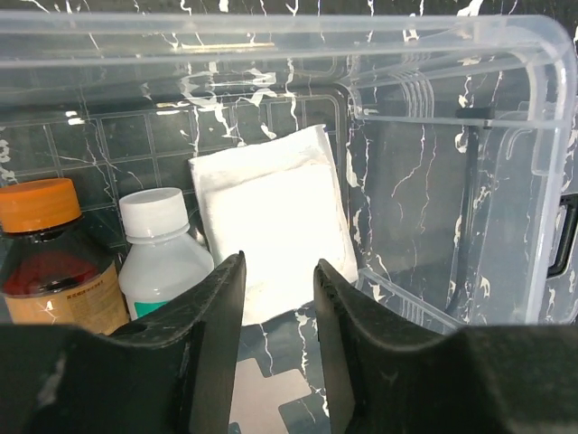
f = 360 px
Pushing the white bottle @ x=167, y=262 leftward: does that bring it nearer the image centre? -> no
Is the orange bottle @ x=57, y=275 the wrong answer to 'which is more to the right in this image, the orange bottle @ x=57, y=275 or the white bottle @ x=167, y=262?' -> yes
